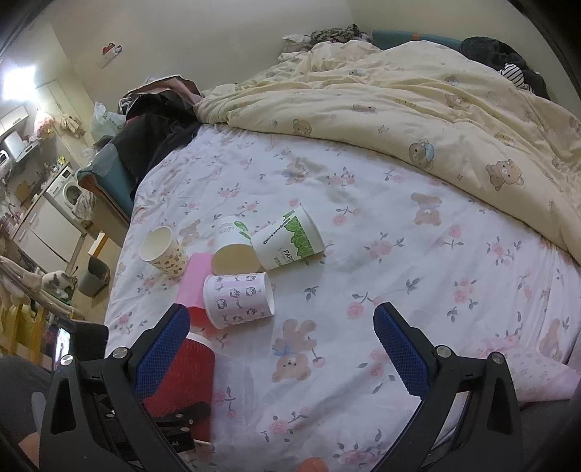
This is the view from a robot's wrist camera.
From the white cup at pixel (160, 249), the spot where the pink box at pixel (190, 295) is lies, in the camera's frame, 79 mm right, 54 mm down and 61 mm back.
The horizontal direction the white cup at pixel (160, 249) must move in the image to reach the green-printed cup at pixel (293, 238) is right.
